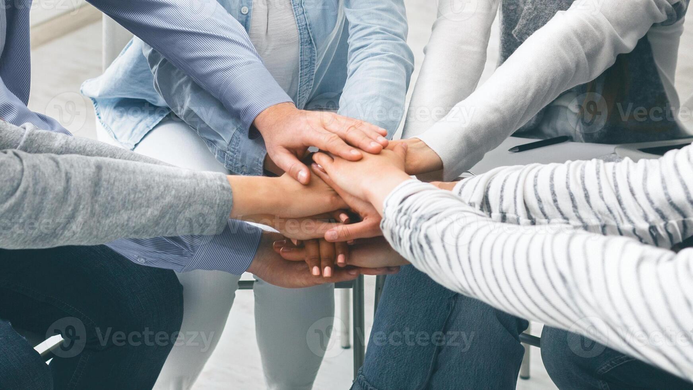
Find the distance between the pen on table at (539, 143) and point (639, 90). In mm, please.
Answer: About 188mm.
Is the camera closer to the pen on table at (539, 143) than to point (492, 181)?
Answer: no
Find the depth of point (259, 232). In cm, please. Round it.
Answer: I'd estimate 125cm.
